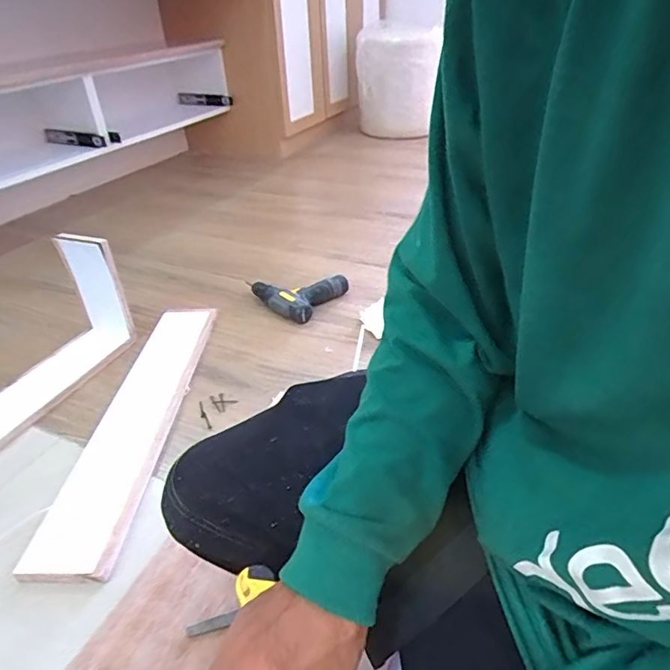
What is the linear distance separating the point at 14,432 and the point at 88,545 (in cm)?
30.9

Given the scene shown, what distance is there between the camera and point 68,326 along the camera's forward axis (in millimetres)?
1200

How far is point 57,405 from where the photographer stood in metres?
0.91

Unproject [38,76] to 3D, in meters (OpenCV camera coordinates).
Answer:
(-0.806, -0.703, 1.351)

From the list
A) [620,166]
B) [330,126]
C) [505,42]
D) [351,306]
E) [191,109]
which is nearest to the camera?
[620,166]

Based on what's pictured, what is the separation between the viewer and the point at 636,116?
0.19 metres

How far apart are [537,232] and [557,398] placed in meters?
0.11

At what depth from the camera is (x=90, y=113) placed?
5.336 ft

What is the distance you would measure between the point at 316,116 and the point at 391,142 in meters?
0.38

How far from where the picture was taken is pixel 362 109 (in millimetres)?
2512

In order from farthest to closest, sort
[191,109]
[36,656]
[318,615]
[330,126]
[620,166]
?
[330,126] → [191,109] → [36,656] → [318,615] → [620,166]

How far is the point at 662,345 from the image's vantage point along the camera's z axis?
0.707ft

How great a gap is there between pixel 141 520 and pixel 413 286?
55.6 centimetres

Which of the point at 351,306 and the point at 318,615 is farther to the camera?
the point at 351,306

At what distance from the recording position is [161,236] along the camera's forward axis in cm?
150.3

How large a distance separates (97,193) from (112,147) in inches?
13.05

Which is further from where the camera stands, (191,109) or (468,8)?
(191,109)

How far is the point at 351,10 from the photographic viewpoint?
241.8 cm

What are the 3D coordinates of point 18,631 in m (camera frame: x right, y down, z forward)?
(-0.384, 0.359, 0.602)

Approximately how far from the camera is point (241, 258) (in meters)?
1.40

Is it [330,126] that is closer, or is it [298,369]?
[298,369]

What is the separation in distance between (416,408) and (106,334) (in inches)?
35.18

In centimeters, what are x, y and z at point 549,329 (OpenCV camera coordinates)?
(11.8, -0.3, 27.2)
